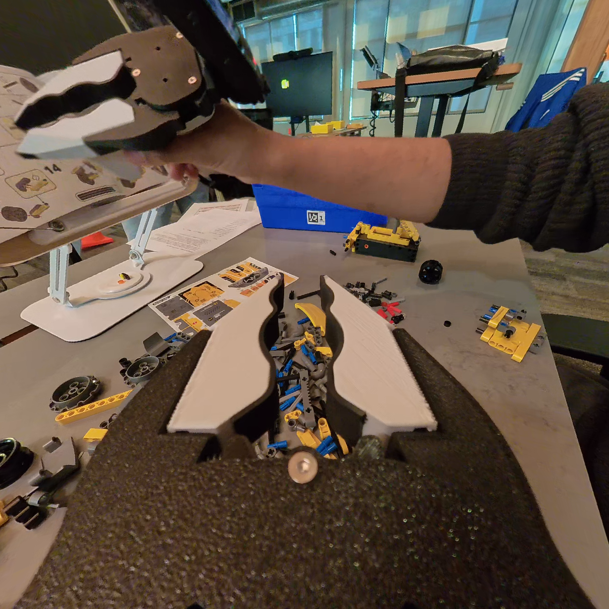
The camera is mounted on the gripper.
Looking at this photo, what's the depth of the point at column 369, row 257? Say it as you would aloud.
Four hundred sixty-two millimetres.
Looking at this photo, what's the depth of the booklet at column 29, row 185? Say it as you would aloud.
Two hundred thirty-two millimetres.
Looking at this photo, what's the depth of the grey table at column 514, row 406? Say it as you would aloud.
Two hundred twenty-two millimetres.
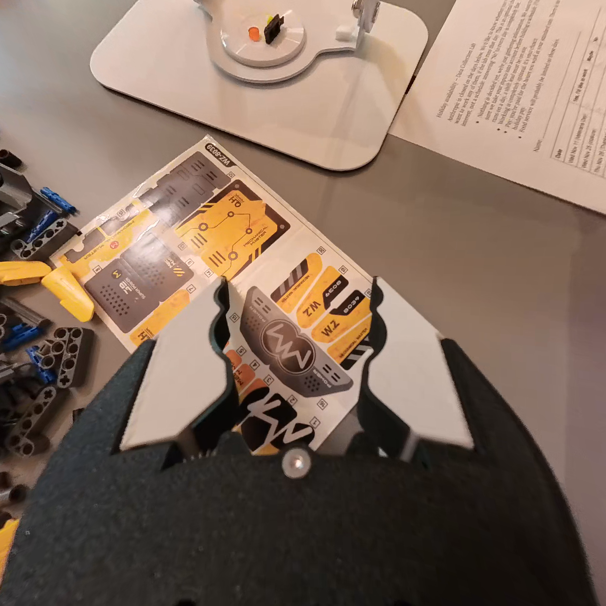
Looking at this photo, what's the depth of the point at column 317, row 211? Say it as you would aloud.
One hundred sixty-five millimetres.
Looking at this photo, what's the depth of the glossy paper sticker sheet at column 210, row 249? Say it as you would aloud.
One hundred fifty-seven millimetres.
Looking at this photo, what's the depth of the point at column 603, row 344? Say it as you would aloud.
One hundred forty-four millimetres.
